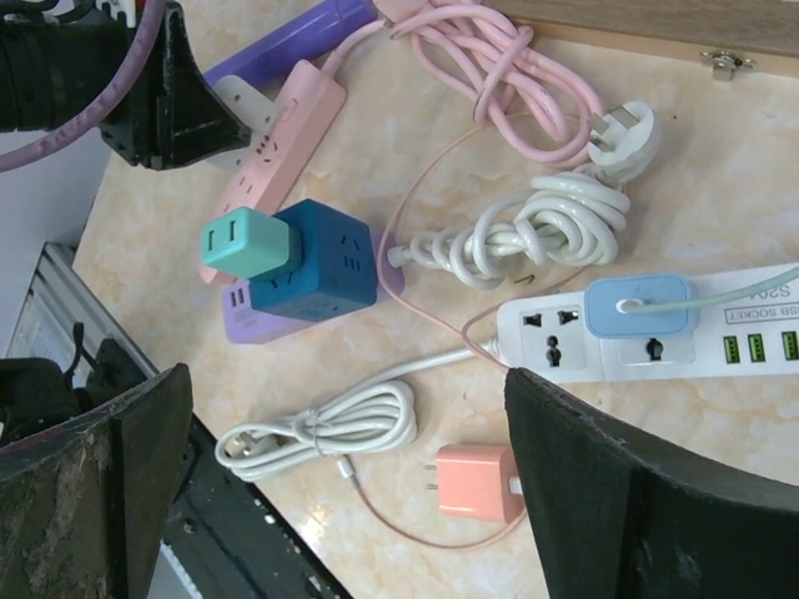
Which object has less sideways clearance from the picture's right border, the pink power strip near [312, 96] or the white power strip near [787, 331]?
The white power strip
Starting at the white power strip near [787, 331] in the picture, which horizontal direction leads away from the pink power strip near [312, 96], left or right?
Right
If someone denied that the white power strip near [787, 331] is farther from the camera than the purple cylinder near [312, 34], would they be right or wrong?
Right
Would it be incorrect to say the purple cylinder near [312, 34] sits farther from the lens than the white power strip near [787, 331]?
No
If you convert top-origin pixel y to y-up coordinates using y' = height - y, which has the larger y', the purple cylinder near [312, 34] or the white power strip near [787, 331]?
The purple cylinder
